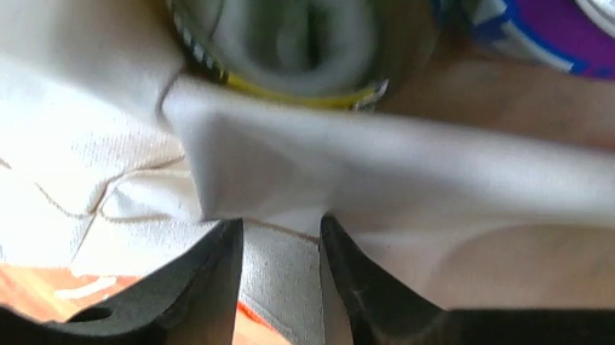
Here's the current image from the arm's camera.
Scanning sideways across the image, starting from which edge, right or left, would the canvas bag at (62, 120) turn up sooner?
left
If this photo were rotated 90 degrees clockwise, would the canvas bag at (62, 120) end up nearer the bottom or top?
top
